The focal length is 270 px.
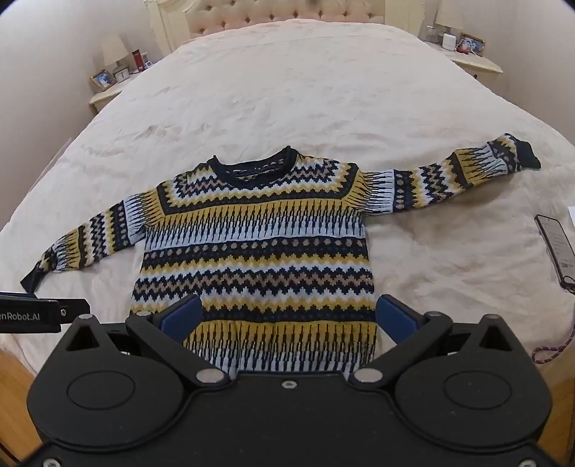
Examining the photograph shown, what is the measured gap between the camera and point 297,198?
0.495 metres

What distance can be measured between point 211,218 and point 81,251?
354 mm

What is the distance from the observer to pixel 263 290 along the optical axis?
39.4cm

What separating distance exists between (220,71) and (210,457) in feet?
4.552

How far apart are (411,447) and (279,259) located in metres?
0.387

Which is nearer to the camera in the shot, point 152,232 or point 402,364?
point 402,364

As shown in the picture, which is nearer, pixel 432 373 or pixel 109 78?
pixel 432 373

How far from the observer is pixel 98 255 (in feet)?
1.653

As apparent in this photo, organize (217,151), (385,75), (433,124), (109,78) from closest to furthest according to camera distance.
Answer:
1. (433,124)
2. (217,151)
3. (385,75)
4. (109,78)

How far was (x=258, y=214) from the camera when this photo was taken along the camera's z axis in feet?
1.593

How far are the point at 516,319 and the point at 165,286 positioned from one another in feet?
1.836

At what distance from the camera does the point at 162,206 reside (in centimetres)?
54.9

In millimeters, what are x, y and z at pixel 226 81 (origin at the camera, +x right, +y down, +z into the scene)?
(-276, -698, 997)

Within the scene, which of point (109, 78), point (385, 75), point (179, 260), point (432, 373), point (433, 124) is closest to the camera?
point (432, 373)

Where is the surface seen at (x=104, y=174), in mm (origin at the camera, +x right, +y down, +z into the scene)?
(-623, -232, 730)

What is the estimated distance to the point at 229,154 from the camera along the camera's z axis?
2.101 feet

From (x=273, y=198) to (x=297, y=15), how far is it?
1.440 m

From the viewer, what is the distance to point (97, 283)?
1.547ft

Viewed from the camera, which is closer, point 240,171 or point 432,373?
point 432,373

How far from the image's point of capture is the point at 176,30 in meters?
1.275

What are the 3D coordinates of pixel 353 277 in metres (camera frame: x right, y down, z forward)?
(0.090, 0.048, 0.387)

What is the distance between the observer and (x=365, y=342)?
335mm

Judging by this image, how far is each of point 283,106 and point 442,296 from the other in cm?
69.6
